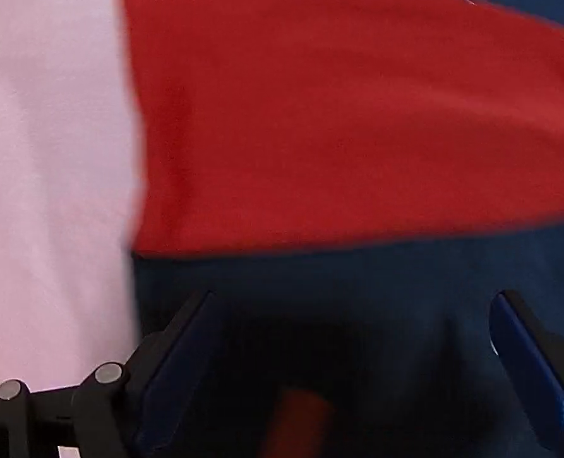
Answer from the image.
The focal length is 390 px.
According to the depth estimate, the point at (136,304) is 18 cm from the camera.
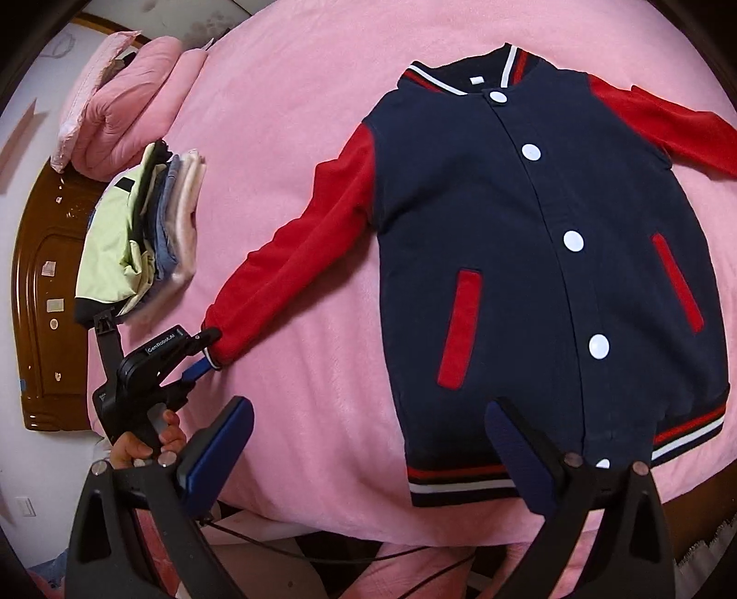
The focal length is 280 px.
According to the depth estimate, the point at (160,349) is 23 cm from the camera.
